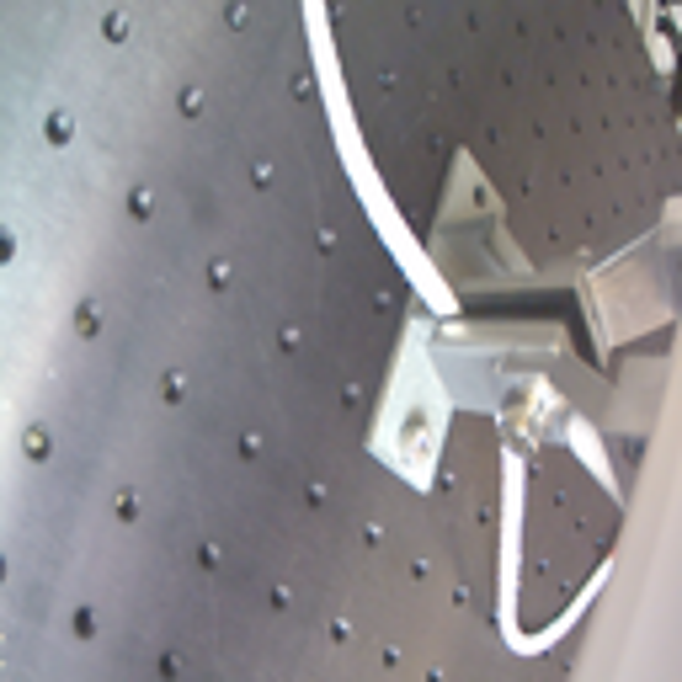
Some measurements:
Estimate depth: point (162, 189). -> The camera sees point (162, 189) at a depth of 13.3 centimetres.
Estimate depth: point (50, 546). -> The camera sees point (50, 546) at a depth of 11.6 centimetres.
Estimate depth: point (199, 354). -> The camera sees point (199, 354) at a depth of 13.9 centimetres.
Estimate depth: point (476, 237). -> The camera sees point (476, 237) at a depth of 16.8 centimetres.
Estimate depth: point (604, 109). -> The camera sees point (604, 109) at a depth of 26.3 centimetres.
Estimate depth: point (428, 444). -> The camera sees point (428, 444) at a depth of 18.3 centimetres.
